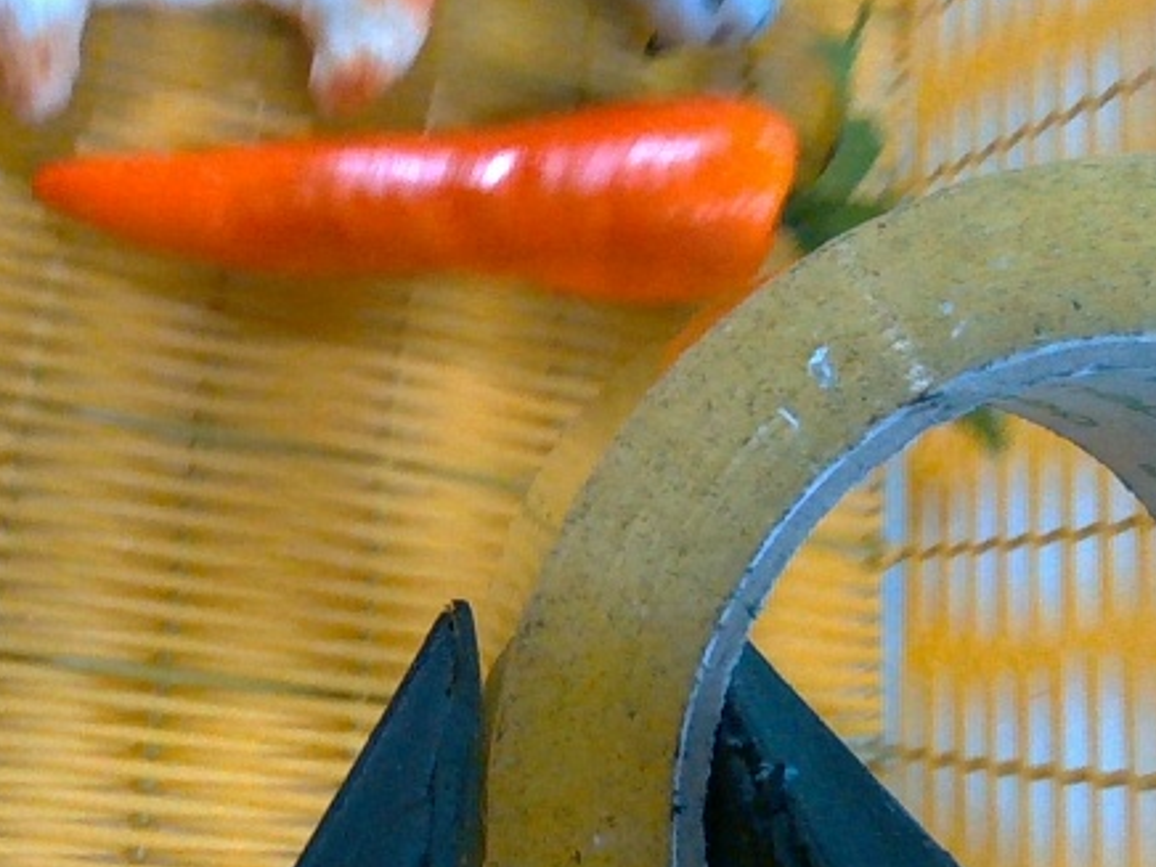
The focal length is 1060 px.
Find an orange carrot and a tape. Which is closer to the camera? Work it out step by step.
Orange carrot: pixel (616, 202), depth ~ 19.2 cm
Tape: pixel (1128, 303), depth ~ 8.3 cm
Depths: 8.3 < 19.2
Closer to the camera: tape
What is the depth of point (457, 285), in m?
0.220
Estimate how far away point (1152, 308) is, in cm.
8.3
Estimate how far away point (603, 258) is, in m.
0.198
